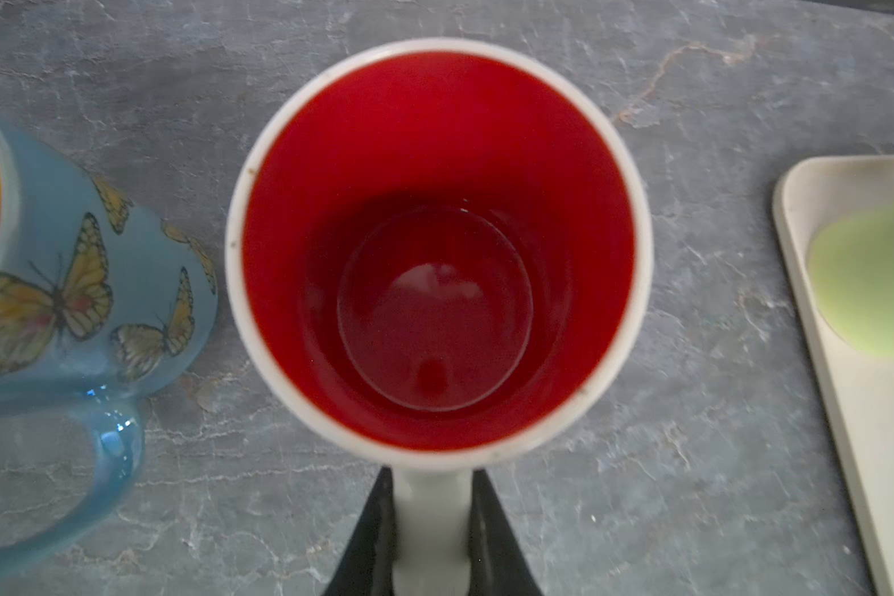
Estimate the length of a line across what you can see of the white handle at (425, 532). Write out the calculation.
Actual size ≈ 1.3 cm
Edge pixels: (396, 532), (468, 532)
Size in pixels = 468 - 396 = 72 px
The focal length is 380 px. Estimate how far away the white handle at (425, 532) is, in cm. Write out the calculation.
Depth = focal length × actual size / size in pixels = 380 × 1.3 / 72 = 6.9 cm
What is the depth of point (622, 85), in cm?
25.8
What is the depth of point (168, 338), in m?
0.16
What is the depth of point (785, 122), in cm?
26.2
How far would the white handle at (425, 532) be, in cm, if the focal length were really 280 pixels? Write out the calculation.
Depth = focal length × actual size / size in pixels = 280 × 1.3 / 72 = 5.1 cm
